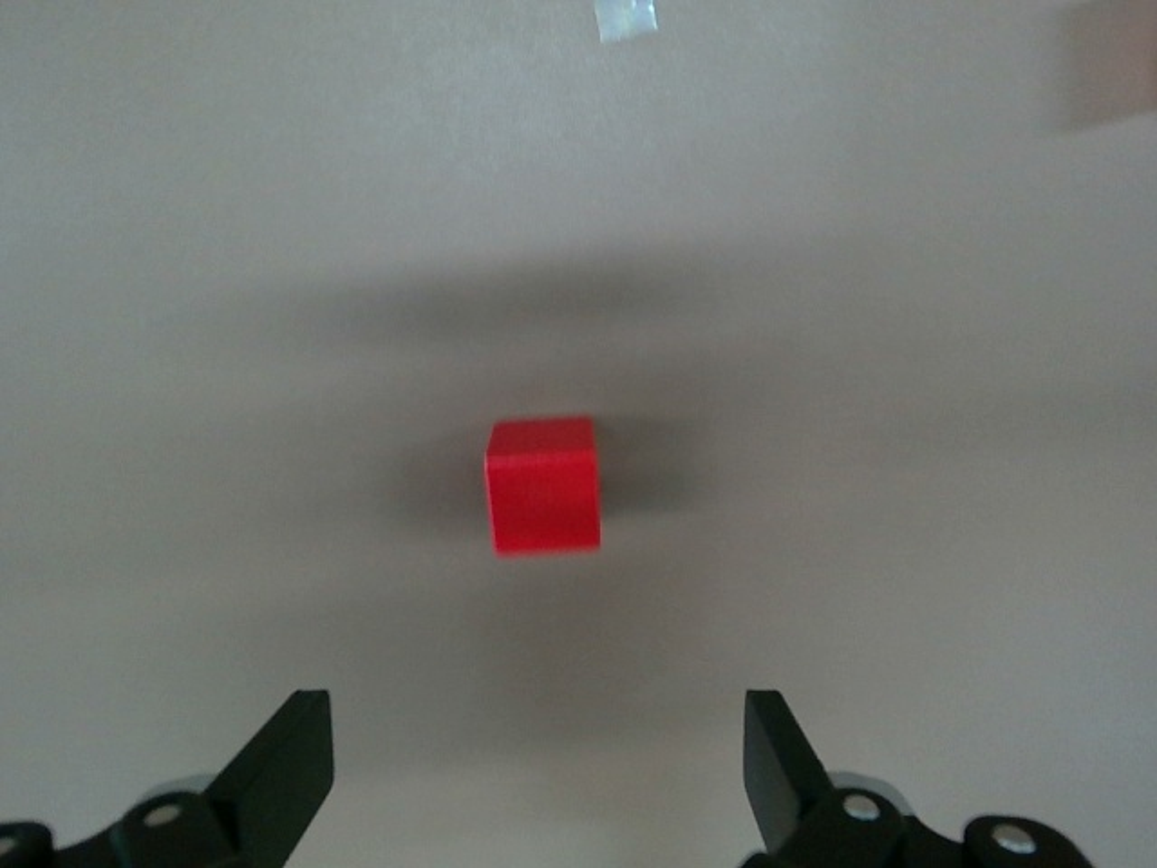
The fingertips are 0.19 meters off the table.
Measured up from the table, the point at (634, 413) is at 0.00 meters.
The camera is 0.33 meters above the table.
